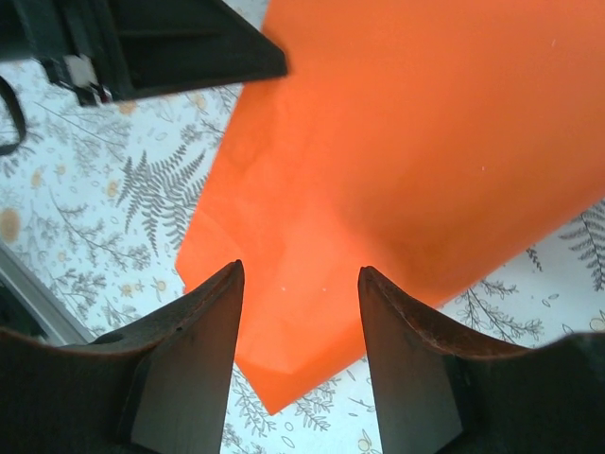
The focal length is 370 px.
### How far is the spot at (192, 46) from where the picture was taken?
It's 16.6 centimetres away.

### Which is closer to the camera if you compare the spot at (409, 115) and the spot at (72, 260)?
The spot at (409, 115) is nearer.

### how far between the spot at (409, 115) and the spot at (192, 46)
I'd say 10.5 centimetres.

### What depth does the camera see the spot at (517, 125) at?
Estimated at 15.8 centimetres.

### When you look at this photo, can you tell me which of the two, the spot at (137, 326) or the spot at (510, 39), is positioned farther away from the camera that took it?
My answer is the spot at (510, 39).

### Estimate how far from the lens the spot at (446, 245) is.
Estimated at 18.5 centimetres.

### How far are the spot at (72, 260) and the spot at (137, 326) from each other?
Approximately 34.6 centimetres.

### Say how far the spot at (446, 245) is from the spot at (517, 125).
They're about 6.3 centimetres apart.

